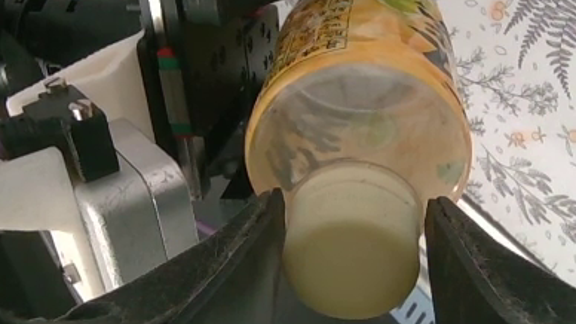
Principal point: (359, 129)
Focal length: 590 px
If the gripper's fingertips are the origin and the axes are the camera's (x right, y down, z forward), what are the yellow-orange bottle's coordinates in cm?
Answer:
(0.2, -2.0, 0.7)
